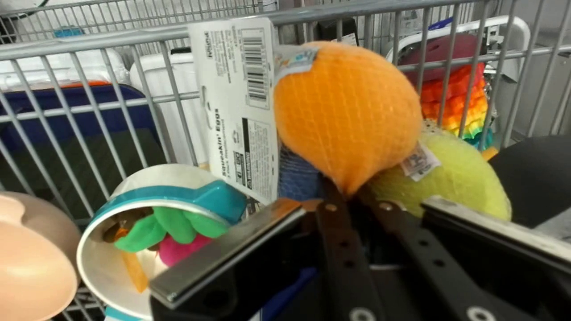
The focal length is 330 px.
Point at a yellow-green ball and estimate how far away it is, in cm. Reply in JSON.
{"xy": [462, 179], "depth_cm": 15.0}
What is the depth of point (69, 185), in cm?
29.2
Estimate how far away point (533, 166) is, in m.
0.25
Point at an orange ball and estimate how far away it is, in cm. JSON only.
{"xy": [348, 104], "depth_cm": 14.0}
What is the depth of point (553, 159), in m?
0.25
